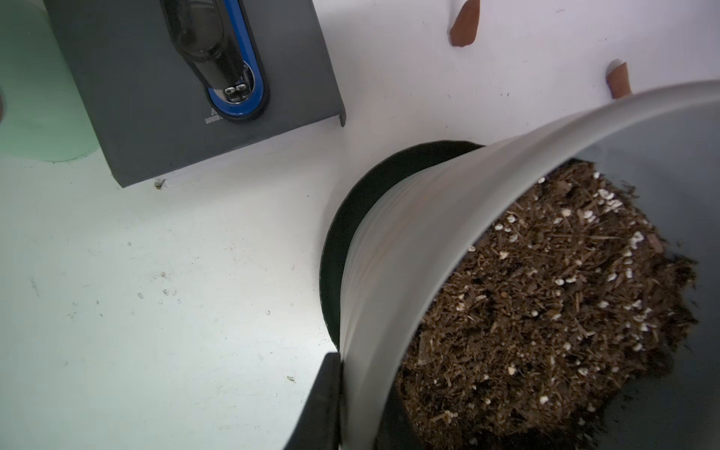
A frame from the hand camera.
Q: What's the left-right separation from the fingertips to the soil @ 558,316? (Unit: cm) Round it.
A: 14 to the right
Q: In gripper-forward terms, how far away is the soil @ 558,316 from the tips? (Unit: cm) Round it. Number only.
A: 6
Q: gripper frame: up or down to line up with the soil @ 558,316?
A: down
